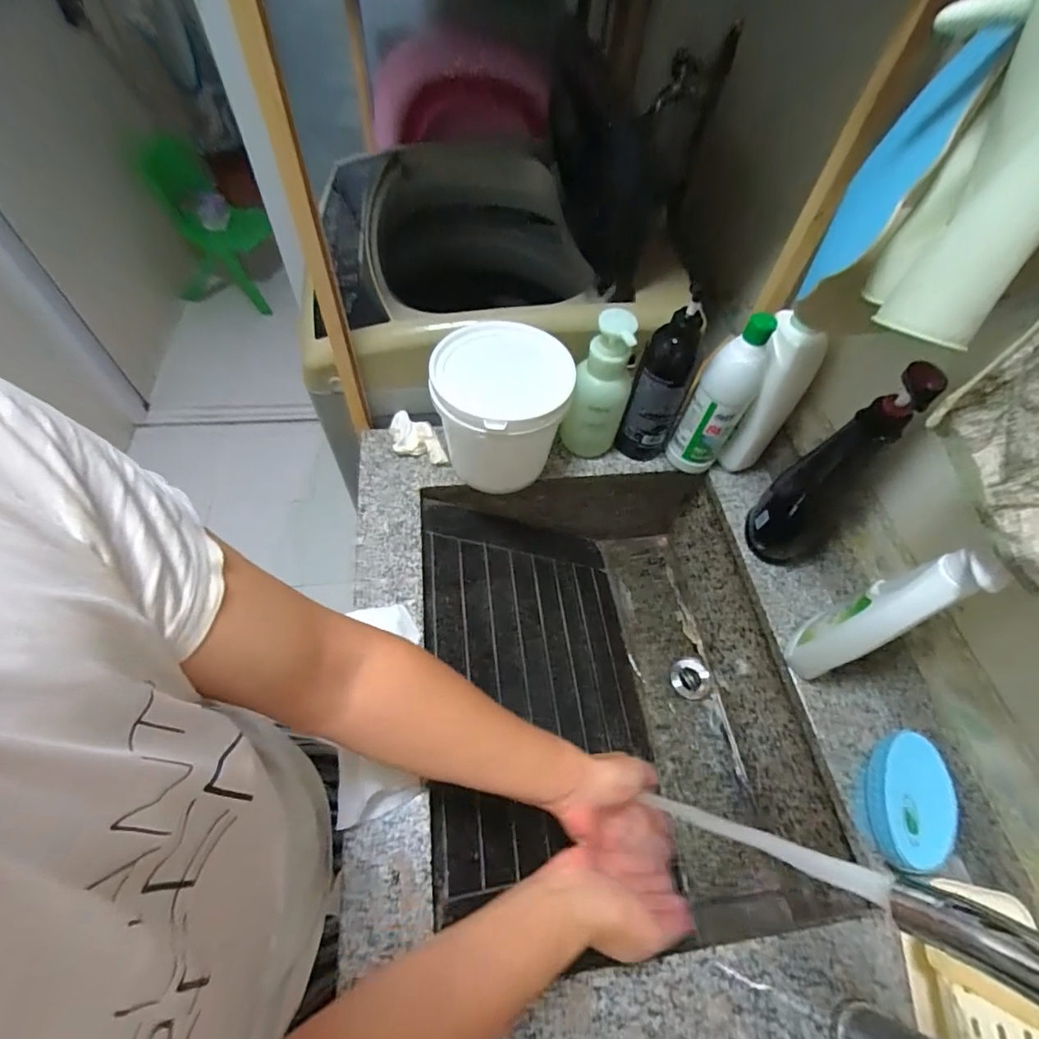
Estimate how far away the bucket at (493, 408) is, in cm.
61.0
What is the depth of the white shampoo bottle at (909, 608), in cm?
47.1
